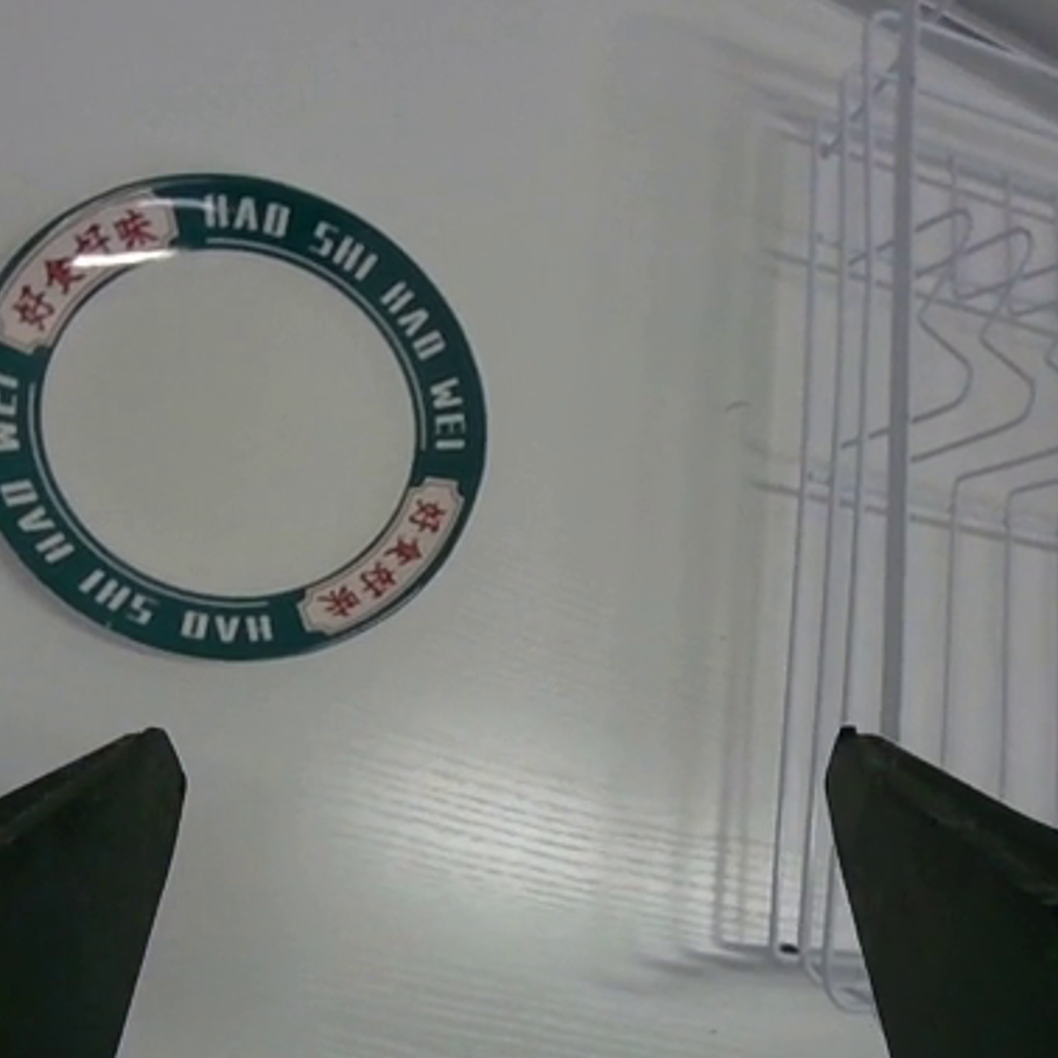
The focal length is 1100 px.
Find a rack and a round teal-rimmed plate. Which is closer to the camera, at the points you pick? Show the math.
Rack: pixel (1020, 608), depth: about 50.6 cm
Round teal-rimmed plate: pixel (155, 222), depth: about 40.3 cm
Depths: 40.3 < 50.6
Answer: round teal-rimmed plate
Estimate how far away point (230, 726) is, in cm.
38.6
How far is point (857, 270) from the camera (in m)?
0.510
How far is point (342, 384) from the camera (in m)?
0.418
